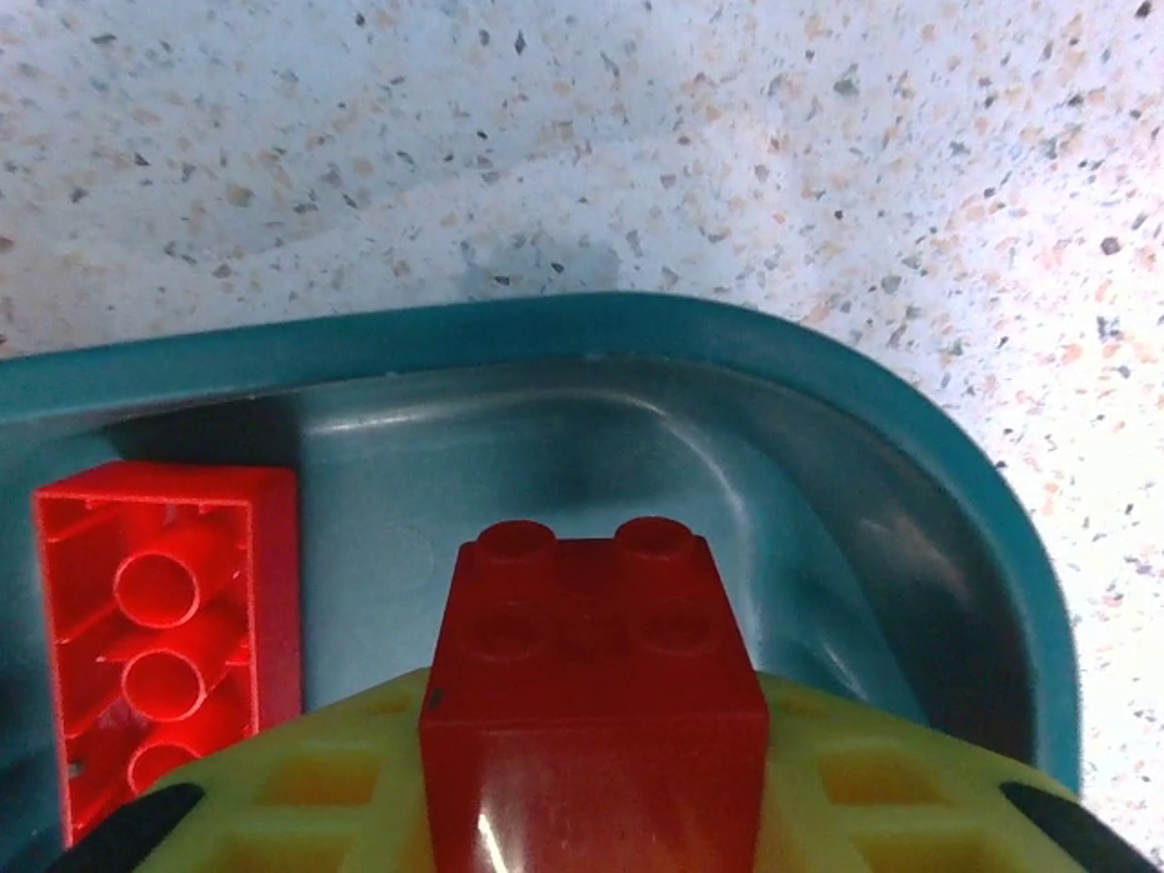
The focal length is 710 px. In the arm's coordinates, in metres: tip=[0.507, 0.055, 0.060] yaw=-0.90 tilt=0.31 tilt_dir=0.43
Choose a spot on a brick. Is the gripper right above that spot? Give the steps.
Brick: at (592, 712)
Spot straight below the gripper: (595, 708)
Gap right in the image ≈ -0.002 m
Gap up in the image ≈ 0.015 m
Image right, in the arm's axes = (cos(yaw), sin(yaw)) = (cos(-0.90), sin(-0.90)) = (0.622, -0.783)
Image up, in the arm's axes = (-sin(yaw), cos(yaw)) = (0.783, 0.622)
Move = gap right × image right + gap up × image up = -0.002 × (0.622, -0.783) + 0.015 × (0.783, 0.622) = (0.011, 0.011) m
Goal = tip + move = (0.507, 0.055) + (0.011, 0.011) = (0.518, 0.066) m
Distance to move = √(0.011² + 0.011²) = 0.016 m
Lined up (within 0.02 m)? 0.016 < 0.02, so yes
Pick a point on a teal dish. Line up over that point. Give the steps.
Teal dish: at (910, 439)
Spot straight below the gripper: (595, 708)
Gap right in the image ≈ 0.028 m
Gap up in the image ≈ 0.039 m
Image right, in the arm's axes = (cos(yaw), sin(yaw)) = (cos(-0.90), sin(-0.90)) = (0.622, -0.783)
Image up, in the arm's axes = (-sin(yaw), cos(yaw)) = (0.783, 0.622)
Move = gap right × image right + gap up × image up = 0.028 × (0.622, -0.783) + 0.039 × (0.783, 0.622) = (0.048, 0.002) m
Goal = tip + move = (0.507, 0.055) + (0.048, 0.002) = (0.555, 0.057) m
Distance to move = √(0.048² + 0.002²) = 0.048 m
Lined up already (within 0.02 m)? 0.048 ≥ 0.02, so no
